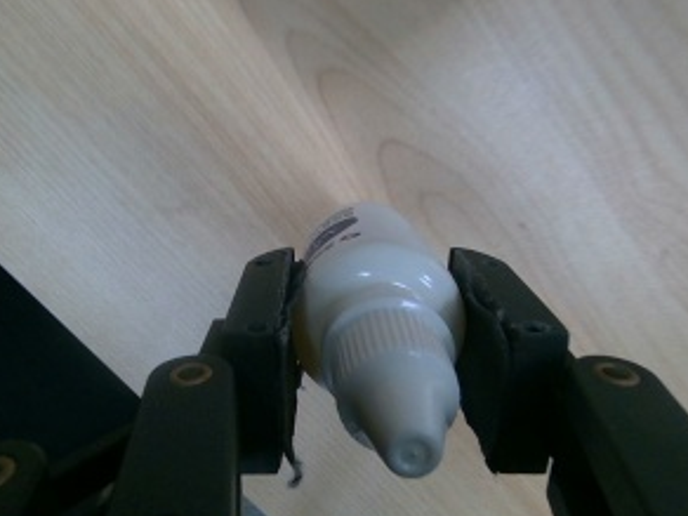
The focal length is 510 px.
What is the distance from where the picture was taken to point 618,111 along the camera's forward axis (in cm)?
16.5

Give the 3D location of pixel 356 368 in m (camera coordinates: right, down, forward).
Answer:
(0.002, 0.016, 0.074)

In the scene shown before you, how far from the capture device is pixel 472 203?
0.563ft

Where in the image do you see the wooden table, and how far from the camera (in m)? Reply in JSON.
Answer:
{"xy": [599, 135], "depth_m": 0.167}

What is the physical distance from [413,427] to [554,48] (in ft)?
0.46

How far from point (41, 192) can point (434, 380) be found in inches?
6.11

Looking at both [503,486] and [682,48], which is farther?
[503,486]

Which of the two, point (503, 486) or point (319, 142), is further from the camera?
point (503, 486)

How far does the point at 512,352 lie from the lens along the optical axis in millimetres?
76

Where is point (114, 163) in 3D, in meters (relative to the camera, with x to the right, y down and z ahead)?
(-0.076, -0.031, 0.167)

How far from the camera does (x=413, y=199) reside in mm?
171

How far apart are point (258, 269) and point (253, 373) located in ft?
0.10

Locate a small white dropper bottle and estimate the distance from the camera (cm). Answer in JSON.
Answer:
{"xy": [368, 281], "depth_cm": 8.6}

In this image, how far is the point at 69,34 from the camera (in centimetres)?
15.7

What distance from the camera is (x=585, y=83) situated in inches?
6.41

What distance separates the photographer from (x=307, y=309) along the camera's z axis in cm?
8.9

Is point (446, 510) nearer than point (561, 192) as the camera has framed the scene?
No

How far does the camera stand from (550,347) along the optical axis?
0.08 m

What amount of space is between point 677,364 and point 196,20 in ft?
0.66
